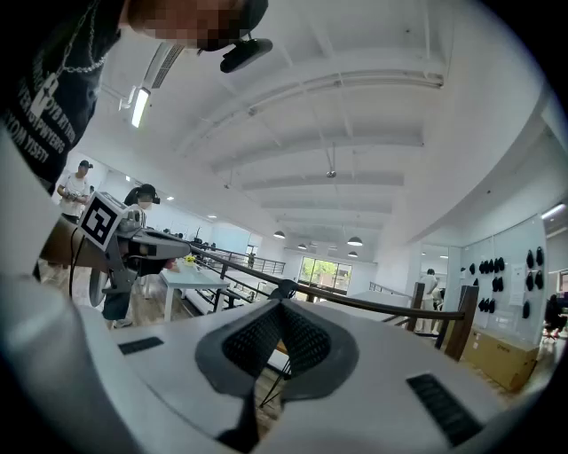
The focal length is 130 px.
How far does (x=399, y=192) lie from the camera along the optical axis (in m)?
2.989

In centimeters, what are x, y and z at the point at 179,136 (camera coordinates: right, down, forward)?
(-258.6, -234.3, 243.7)

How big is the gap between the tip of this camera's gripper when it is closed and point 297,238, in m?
6.664

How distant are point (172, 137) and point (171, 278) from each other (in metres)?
3.604

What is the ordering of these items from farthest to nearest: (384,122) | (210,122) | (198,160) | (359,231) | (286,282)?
(359,231), (198,160), (210,122), (384,122), (286,282)

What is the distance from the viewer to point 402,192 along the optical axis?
279.9 centimetres

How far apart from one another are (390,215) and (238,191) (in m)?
5.746

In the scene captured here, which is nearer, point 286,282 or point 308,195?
point 286,282

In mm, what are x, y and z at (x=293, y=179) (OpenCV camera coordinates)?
(306, -1626, 4082)

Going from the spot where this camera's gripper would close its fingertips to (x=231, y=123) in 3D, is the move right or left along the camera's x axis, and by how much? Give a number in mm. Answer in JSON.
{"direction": "left", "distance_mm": 1008}

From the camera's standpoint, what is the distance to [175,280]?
1091 millimetres

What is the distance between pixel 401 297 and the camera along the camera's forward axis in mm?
1851

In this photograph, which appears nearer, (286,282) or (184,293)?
(286,282)

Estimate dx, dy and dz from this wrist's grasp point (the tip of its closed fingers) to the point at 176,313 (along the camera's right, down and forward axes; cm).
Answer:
(-159.9, 118.4, 139.1)

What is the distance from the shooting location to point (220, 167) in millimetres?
3849

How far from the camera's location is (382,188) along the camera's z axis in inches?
126.71

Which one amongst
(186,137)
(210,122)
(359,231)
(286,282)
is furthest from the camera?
(359,231)

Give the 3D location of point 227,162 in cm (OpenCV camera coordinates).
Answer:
(-170.6, -208.2, 366.6)

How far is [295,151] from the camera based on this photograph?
263.8 centimetres

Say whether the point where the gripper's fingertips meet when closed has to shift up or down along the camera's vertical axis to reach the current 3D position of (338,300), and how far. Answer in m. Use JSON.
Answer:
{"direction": "down", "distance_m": 0.596}

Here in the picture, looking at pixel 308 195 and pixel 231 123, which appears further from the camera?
pixel 308 195

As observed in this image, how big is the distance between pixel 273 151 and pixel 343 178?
1.988m

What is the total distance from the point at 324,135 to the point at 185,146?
3.493 meters

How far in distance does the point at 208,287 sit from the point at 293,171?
139.40 inches

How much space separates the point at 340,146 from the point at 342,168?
3.330 feet

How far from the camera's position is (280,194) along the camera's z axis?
5120mm

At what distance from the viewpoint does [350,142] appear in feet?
6.872
